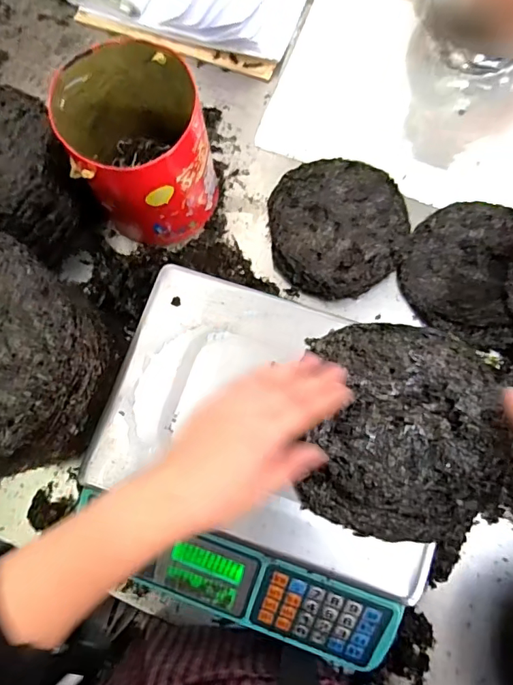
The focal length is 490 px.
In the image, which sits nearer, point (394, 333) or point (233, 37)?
point (394, 333)

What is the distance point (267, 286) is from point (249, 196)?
14.0 cm

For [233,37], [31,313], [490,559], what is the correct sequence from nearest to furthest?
[31,313], [490,559], [233,37]

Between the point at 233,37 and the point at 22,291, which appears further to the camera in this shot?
the point at 233,37

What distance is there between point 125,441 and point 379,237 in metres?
0.427

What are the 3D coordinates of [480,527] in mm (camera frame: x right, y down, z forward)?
(273, 225, 591)

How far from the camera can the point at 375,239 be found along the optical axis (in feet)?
2.190

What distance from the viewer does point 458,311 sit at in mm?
630

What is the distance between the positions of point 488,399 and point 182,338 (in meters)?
0.290

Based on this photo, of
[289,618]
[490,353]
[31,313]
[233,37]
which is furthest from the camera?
[233,37]

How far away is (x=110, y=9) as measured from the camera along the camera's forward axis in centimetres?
76.7

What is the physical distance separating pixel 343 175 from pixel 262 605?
55.6cm

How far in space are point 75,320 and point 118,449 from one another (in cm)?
12.7

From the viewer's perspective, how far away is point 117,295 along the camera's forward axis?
0.654m

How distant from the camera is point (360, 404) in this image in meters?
0.444

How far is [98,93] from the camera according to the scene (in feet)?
2.022

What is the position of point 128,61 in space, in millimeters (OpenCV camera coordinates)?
(-147, -323, 575)

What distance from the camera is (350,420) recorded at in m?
0.438

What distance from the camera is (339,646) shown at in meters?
0.466

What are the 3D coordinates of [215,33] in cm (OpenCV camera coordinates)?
(-6.1, -46.2, 74.9)

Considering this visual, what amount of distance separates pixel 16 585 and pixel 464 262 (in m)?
0.606

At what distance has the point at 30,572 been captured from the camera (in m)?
0.277

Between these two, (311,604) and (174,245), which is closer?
(311,604)
